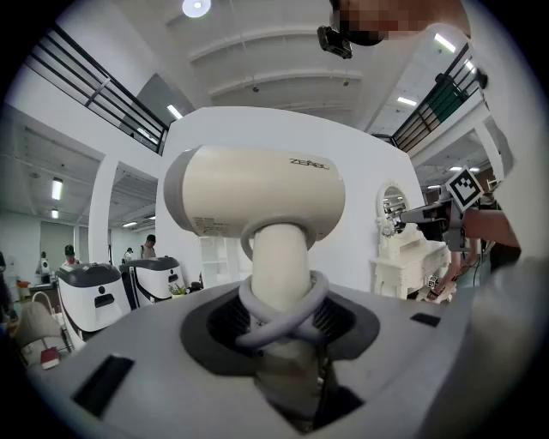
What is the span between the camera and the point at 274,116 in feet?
5.250

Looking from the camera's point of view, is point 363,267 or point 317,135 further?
point 317,135

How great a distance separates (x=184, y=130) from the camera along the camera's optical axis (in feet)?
5.786

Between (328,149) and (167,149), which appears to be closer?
(328,149)

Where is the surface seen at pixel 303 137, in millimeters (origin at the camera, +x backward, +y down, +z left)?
(-1506, -1064, -343)

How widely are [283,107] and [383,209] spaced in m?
4.965

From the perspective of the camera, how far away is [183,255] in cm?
146.4

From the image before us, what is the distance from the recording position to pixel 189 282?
1.408m

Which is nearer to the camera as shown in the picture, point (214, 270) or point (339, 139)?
point (214, 270)

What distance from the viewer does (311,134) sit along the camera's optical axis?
1.506 m

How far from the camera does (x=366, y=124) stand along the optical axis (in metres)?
4.074

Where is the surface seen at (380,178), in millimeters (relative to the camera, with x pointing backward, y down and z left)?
(-1355, -516, -1322)

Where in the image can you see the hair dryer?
[258,201]

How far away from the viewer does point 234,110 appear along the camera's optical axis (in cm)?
169.8

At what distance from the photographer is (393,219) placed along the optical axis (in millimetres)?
1235

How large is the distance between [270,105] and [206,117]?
10.729ft

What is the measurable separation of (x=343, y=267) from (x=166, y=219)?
2412mm

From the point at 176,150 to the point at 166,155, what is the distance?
0.237 m
